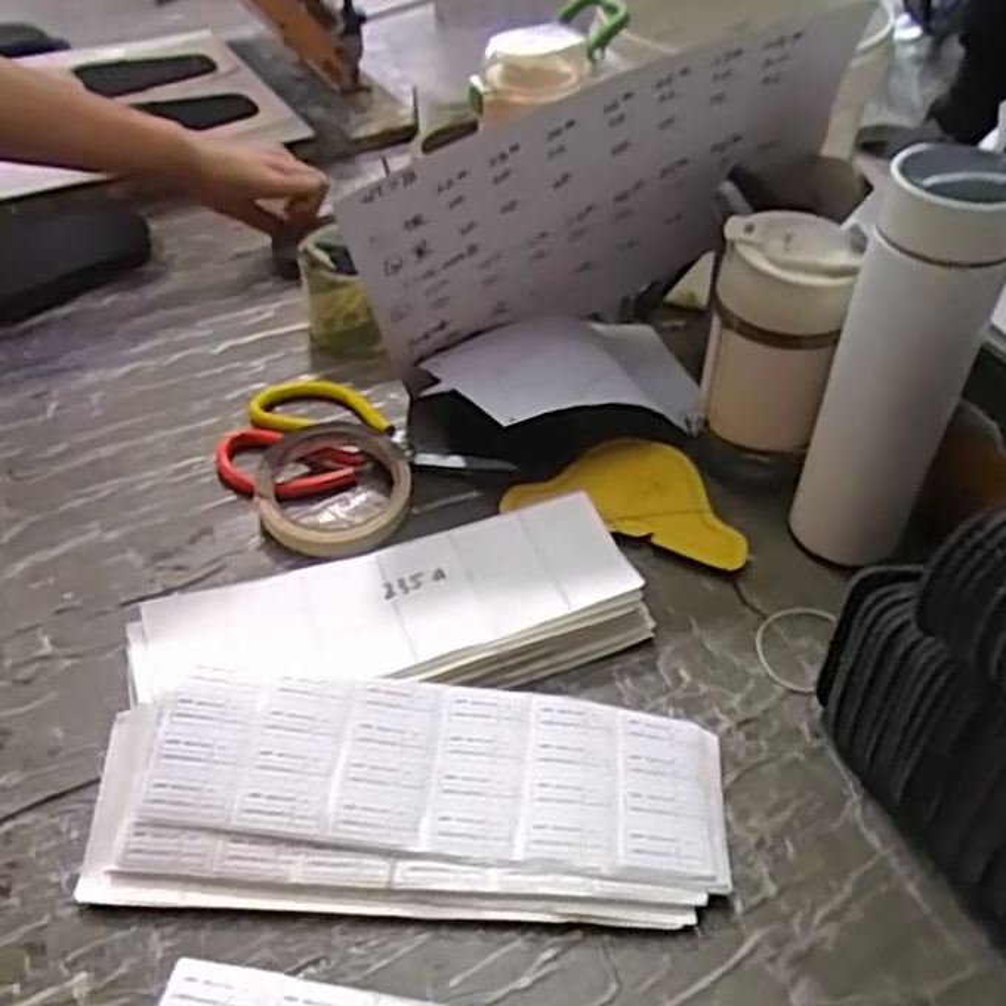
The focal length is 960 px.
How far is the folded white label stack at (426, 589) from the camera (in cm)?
50.7
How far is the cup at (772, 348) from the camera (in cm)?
56.7
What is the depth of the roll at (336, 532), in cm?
58.3
